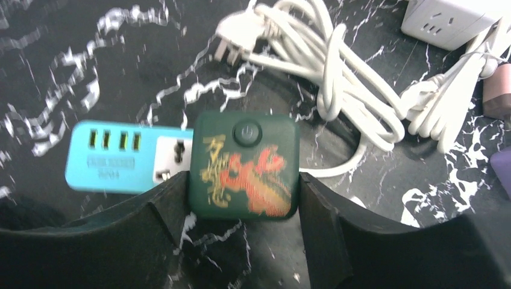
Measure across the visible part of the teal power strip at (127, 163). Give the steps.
Actual span: about 5.1 cm
Endpoints: (125, 193), (131, 124)
Span in the image = sqrt((131 - 125)^2 + (193 - 124)^2) = 69 px
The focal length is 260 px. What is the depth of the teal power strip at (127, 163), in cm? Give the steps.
Distance = focal length * actual span / span in the image = 260 * 5.1 / 69 = 19.2 cm
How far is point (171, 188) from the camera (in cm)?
11.8
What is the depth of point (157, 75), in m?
0.235
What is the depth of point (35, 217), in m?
0.204
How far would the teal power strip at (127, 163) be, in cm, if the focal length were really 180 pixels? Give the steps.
Distance = focal length * actual span / span in the image = 180 * 5.1 / 69 = 13.3 cm
